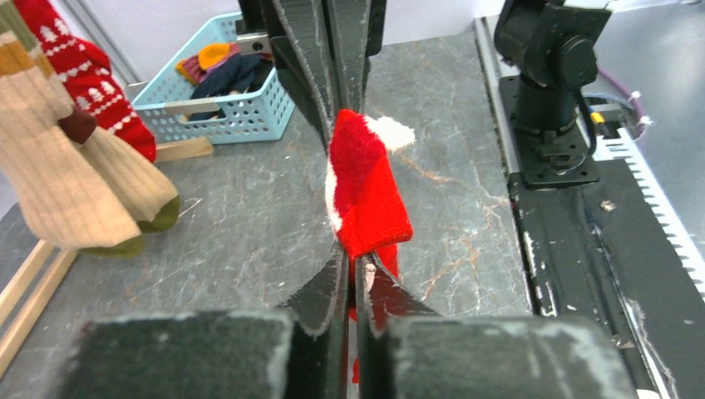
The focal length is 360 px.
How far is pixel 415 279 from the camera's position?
1.073 feet

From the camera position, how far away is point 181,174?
1.659 ft

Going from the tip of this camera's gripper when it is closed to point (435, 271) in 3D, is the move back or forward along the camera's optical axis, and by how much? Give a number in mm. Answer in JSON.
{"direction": "forward", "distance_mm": 180}

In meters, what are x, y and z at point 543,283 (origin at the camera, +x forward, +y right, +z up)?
(0.300, 0.155, -0.069)

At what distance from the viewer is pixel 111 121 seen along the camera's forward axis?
1.268 ft

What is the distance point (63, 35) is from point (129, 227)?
0.653 ft

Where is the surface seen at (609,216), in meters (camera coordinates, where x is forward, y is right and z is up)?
(0.323, 0.228, -0.014)

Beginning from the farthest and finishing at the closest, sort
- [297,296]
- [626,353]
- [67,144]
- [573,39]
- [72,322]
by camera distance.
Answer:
[72,322]
[573,39]
[67,144]
[626,353]
[297,296]

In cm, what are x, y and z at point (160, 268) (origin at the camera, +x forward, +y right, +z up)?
(39.9, -22.1, -7.5)

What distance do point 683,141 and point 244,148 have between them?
1.701 feet

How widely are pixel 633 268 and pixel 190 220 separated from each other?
456mm

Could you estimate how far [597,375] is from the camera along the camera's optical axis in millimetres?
31

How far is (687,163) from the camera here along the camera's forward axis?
1.136 ft

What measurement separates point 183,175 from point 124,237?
0.200 meters

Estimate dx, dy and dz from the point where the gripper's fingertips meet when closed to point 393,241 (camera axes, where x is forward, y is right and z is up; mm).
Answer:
(-31, 14, 5)

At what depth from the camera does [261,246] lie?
390mm

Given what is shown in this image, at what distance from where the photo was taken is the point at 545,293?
294mm

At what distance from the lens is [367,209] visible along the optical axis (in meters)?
0.124

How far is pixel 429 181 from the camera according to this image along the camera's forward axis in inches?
15.79

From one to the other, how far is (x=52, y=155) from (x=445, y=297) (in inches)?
13.19

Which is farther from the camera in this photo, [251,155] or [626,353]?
[251,155]

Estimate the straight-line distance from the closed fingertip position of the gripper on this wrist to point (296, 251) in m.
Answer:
0.237

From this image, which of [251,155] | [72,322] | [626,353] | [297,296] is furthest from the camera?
[251,155]

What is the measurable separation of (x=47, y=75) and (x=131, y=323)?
0.325m

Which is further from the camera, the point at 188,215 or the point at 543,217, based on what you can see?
the point at 188,215

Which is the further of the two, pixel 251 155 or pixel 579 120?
pixel 251 155

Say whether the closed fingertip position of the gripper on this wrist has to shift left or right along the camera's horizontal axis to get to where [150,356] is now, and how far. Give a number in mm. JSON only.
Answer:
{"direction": "left", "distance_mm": 17}
